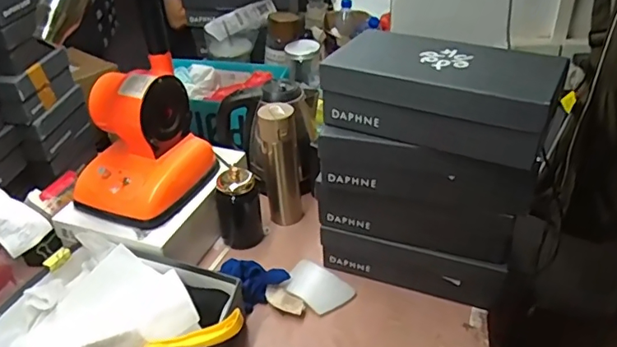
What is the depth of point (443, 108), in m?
0.675
